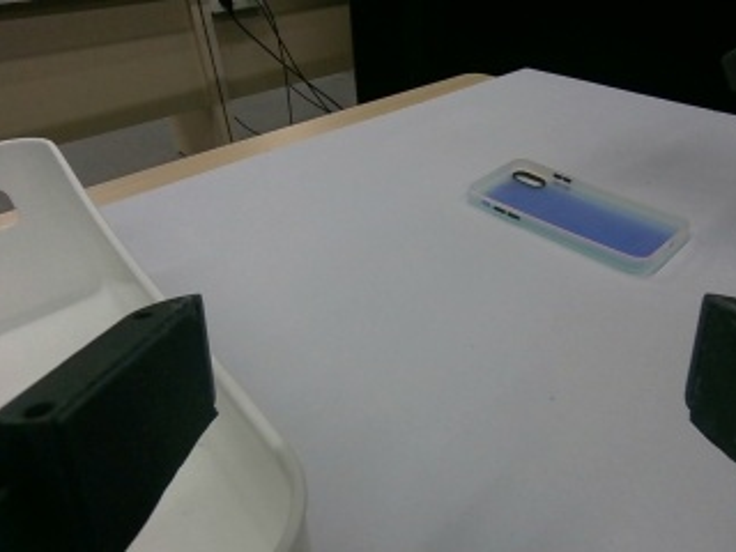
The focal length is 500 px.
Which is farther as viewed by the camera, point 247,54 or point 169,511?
point 247,54

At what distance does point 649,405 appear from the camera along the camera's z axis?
0.724 ft

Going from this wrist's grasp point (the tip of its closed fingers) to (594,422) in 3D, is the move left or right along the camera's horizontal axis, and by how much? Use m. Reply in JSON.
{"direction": "right", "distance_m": 0.083}

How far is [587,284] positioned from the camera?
298 millimetres

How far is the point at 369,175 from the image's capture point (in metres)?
0.439

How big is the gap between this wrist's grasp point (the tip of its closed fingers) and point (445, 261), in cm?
21.6

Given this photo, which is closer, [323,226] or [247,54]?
[323,226]

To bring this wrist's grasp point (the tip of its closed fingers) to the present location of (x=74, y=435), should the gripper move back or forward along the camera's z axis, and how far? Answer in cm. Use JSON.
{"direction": "back", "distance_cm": 5.3}

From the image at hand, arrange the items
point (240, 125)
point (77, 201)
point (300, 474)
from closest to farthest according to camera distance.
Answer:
point (300, 474), point (77, 201), point (240, 125)

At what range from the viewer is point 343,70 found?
6.415 feet

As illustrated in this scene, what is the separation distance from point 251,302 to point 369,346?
8.0 centimetres

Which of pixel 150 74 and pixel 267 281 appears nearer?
pixel 267 281

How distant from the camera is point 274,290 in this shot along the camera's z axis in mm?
308

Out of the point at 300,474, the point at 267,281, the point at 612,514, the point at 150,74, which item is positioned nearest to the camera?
the point at 300,474

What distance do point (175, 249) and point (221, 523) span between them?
0.694ft

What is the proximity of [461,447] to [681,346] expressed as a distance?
0.137 m

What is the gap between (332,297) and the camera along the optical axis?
30.0 centimetres

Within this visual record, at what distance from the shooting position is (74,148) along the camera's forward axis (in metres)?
1.746

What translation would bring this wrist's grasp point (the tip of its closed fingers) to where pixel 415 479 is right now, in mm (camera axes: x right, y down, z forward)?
(0, 75, 87)

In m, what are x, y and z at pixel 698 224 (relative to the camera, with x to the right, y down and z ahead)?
(0.243, -0.038, 0.346)

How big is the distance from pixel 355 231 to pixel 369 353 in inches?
4.94

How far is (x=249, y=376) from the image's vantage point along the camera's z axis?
252 millimetres

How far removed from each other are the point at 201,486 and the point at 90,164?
74.14 inches

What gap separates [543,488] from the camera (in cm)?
19.2

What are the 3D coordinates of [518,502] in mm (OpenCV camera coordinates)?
(58, 88, 188)

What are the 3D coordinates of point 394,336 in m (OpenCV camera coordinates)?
(0.015, 0.033, 0.269)

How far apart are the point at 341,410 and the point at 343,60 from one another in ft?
6.337
